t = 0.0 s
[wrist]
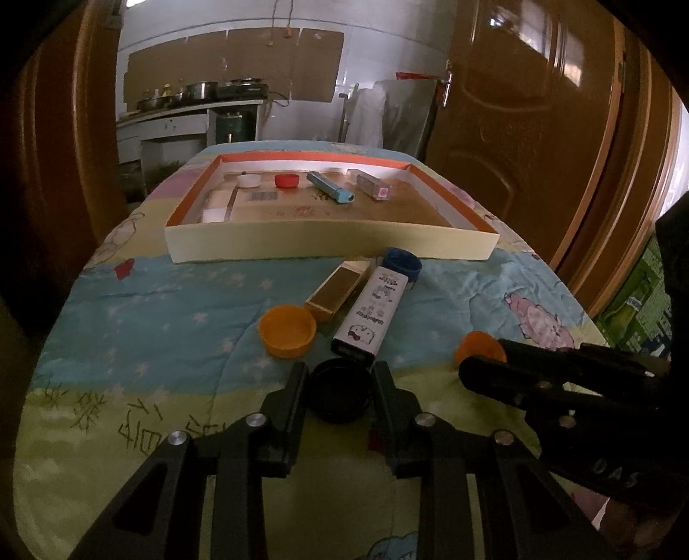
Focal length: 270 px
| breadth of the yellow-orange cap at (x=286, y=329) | 3.1 cm |
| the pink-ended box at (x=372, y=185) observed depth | 29.4 cm |
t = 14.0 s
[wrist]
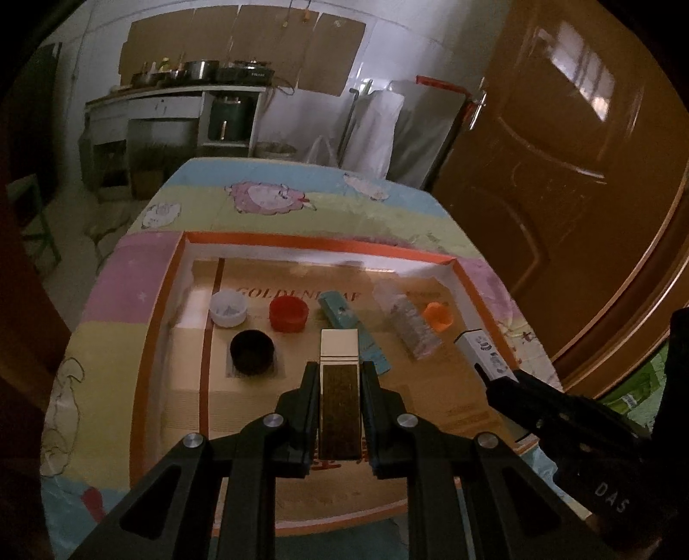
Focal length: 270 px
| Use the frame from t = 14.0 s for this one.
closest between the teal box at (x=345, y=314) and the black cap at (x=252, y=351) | the black cap |
